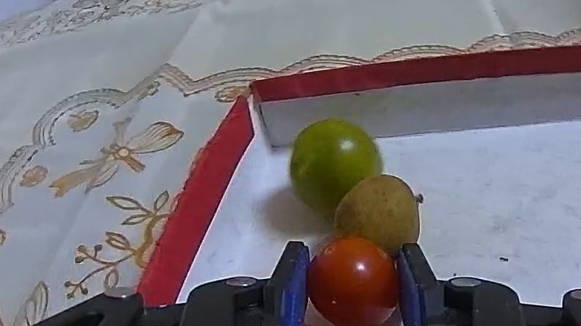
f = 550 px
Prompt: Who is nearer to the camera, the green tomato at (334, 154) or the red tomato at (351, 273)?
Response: The red tomato.

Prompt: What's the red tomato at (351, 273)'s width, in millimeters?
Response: ~25 mm.

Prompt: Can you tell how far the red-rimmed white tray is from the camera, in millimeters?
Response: ~202 mm.

